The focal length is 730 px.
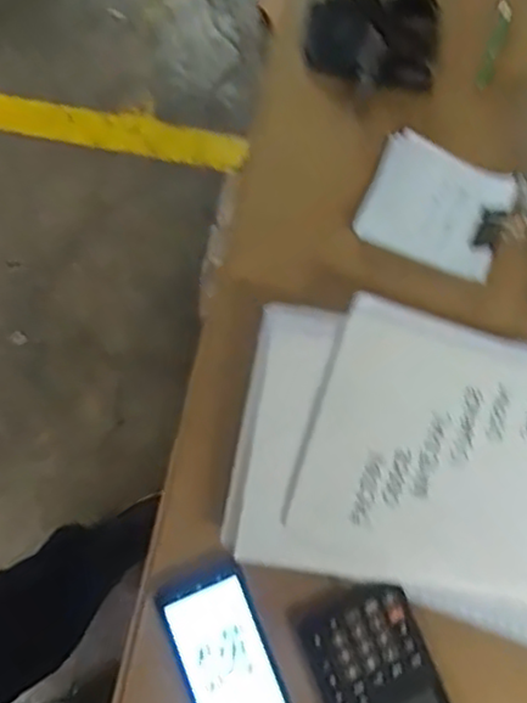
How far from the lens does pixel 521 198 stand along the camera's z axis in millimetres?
734

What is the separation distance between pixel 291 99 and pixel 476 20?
0.22 m

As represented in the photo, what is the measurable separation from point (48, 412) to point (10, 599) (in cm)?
48.0

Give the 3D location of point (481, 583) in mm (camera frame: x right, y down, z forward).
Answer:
(202, 214, 646)

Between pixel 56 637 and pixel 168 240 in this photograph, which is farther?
pixel 168 240

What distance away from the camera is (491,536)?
2.134 ft

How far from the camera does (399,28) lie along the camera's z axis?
2.520 ft

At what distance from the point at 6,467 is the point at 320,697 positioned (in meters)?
0.90

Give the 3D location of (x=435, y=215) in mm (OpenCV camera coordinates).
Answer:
(179, -140, 736)

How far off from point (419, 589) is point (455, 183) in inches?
16.13

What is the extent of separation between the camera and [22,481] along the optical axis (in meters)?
1.37

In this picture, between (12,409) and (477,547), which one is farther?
(12,409)

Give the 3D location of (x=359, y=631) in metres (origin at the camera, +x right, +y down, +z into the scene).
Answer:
(0.087, 0.249, 0.634)

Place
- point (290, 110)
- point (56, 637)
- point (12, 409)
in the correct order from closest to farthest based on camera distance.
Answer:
point (290, 110) < point (56, 637) < point (12, 409)

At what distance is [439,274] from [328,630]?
1.187ft

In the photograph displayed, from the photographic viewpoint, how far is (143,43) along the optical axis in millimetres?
1613

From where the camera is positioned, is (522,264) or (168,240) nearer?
(522,264)

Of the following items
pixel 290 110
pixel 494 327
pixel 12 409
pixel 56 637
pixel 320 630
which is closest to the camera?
pixel 320 630

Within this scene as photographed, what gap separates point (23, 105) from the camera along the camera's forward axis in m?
1.56

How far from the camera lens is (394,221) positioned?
0.74 metres

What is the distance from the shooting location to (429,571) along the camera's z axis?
2.118 feet

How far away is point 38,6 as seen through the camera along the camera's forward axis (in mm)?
1570

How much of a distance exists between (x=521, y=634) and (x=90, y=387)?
92.9 centimetres
